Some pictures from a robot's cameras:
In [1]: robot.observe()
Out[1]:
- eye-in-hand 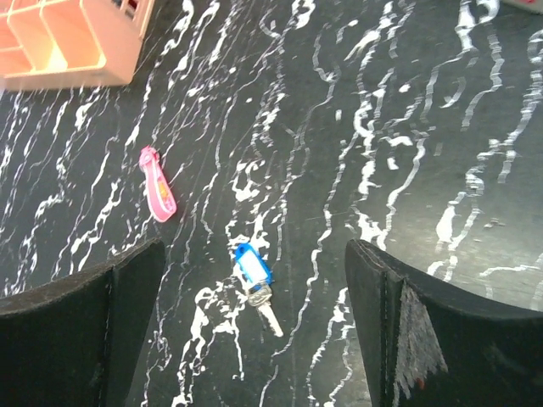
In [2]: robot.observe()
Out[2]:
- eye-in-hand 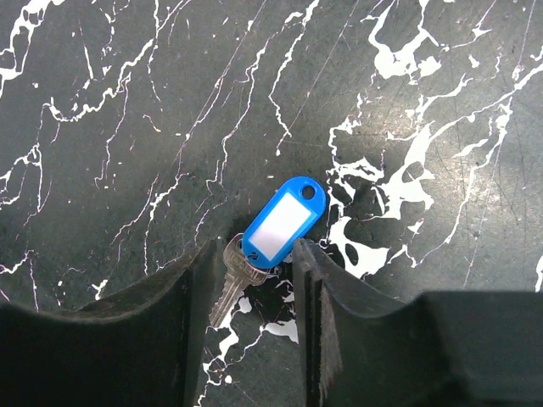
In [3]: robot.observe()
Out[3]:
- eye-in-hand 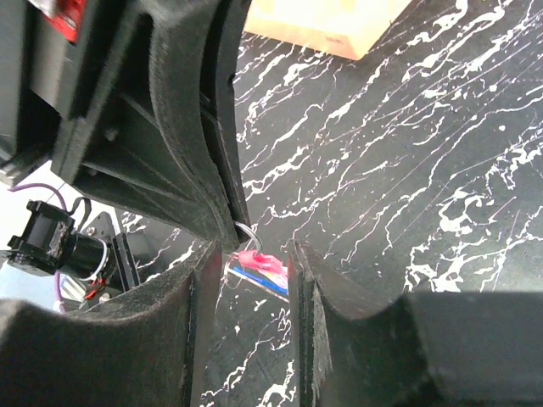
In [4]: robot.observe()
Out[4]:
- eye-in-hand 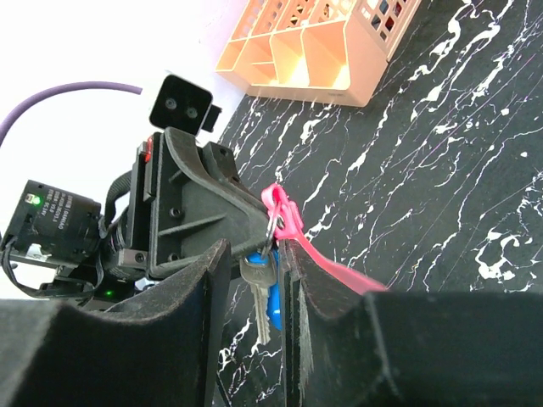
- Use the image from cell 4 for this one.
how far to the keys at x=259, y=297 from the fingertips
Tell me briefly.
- I'd put it at 3.9cm.
